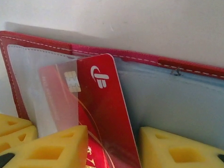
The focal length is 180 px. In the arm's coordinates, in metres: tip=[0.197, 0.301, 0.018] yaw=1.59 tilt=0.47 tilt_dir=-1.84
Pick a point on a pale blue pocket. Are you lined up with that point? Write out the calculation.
Pale blue pocket: at (197, 106)
Going straight down, the gripper lands at: (115, 134)
Gap right in the picture ≈ 0.035 m
Gap up in the picture ≈ 0.024 m
Picture right, in the arm's axes = (cos(yaw), sin(yaw)) = (cos(1.59), sin(1.59)) = (-0.019, 1.000)
Picture up, in the arm's axes = (-sin(yaw), cos(yaw)) = (-1.000, -0.019)
Move = gap right × picture right + gap up × picture up = 0.035 × (-0.019, 1.000) + 0.024 × (-1.000, -0.019) = (-0.025, 0.035) m
Target = tip + move = (0.197, 0.301) + (-0.025, 0.035) = (0.172, 0.336) m
Length of the move = √((-0.025)² + 0.035²) = 0.043 m
Lined up (within 0.02 m)? 0.043 ≥ 0.02, so no
